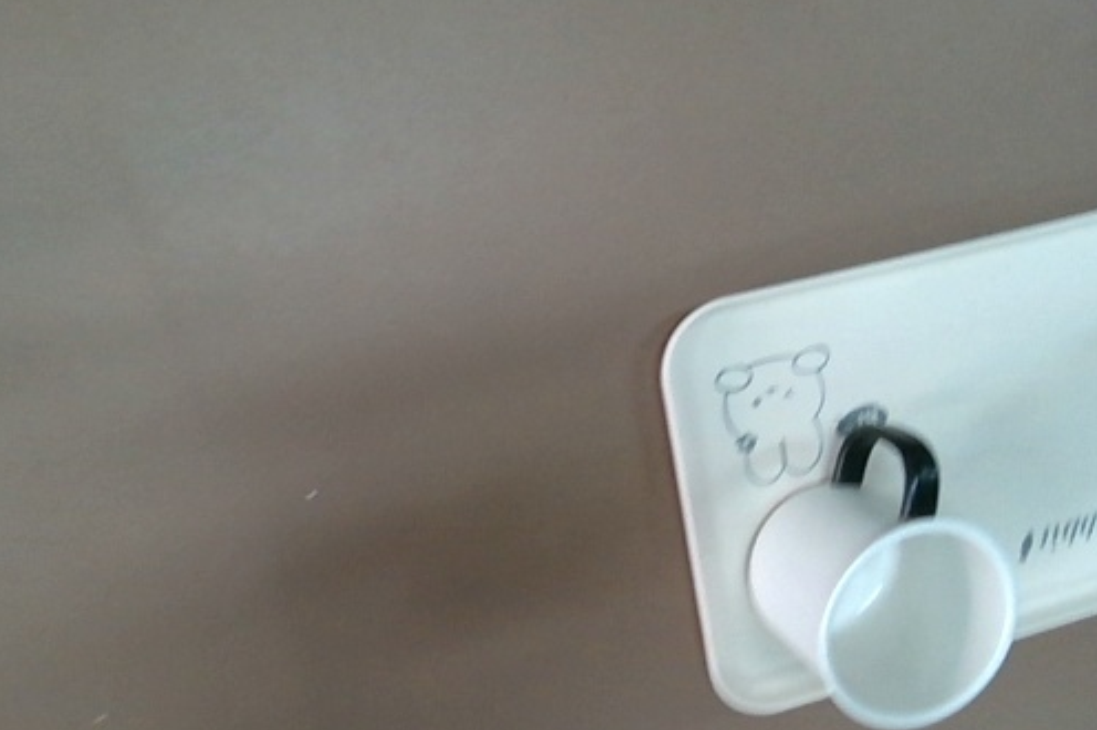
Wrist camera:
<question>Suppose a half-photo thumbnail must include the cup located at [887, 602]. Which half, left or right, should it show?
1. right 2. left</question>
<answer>1</answer>
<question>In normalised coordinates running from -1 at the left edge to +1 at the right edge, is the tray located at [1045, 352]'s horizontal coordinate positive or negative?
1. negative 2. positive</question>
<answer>2</answer>
